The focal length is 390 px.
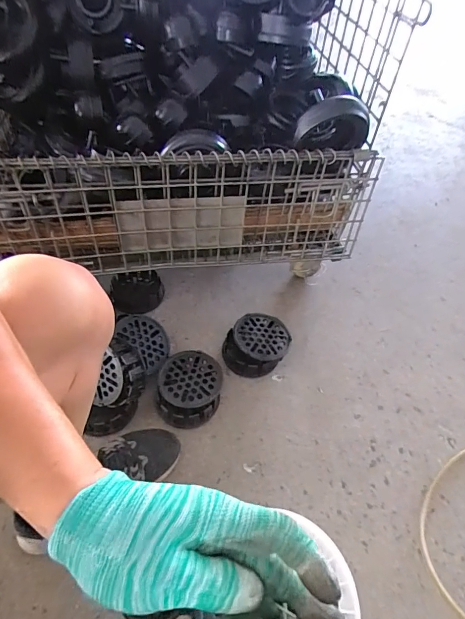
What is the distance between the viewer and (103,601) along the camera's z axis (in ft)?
0.689

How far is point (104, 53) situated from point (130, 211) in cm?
34.0

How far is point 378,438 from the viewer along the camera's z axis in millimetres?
794

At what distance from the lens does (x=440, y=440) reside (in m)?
0.797

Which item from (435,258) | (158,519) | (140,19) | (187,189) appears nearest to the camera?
(158,519)

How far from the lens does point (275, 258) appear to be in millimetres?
878

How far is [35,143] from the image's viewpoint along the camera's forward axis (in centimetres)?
87.1

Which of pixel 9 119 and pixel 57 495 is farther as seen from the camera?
pixel 9 119

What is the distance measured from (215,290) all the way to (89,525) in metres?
0.821

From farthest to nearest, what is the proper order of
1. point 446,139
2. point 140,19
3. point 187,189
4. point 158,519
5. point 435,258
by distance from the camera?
point 446,139 > point 435,258 > point 140,19 > point 187,189 > point 158,519

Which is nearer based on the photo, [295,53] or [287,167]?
[287,167]

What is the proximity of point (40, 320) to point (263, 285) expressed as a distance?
2.475 feet

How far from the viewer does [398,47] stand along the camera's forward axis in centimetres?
65.8

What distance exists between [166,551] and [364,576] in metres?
0.589

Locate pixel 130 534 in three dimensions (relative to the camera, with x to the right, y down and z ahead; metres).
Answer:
(-0.057, 0.126, 0.216)

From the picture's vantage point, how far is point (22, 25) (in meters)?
0.715

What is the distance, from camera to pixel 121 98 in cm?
83.4

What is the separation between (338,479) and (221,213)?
55.9 cm

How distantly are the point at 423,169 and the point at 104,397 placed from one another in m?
1.369

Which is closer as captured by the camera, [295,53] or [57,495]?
[57,495]

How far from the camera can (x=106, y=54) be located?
77.6cm

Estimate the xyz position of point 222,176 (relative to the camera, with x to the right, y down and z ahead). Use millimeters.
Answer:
(-18, -241, 700)

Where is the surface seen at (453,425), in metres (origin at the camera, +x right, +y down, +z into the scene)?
(0.470, 0.247, 0.822)
